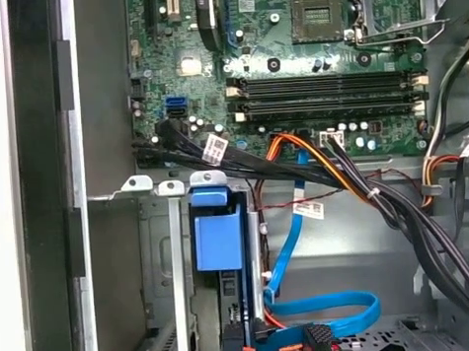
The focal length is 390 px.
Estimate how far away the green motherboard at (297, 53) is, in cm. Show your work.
True size ≈ 24.6 cm
Opposite edges: (129, 53), (424, 53)
Size in the image = 424 − 129 = 295 px
Distance from the camera = focal length × true size ÷ size in the image = 390 × 24.6 ÷ 295 = 32.5 cm
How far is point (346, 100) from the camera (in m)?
0.318
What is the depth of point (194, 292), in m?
0.194
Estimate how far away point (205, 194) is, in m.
0.183
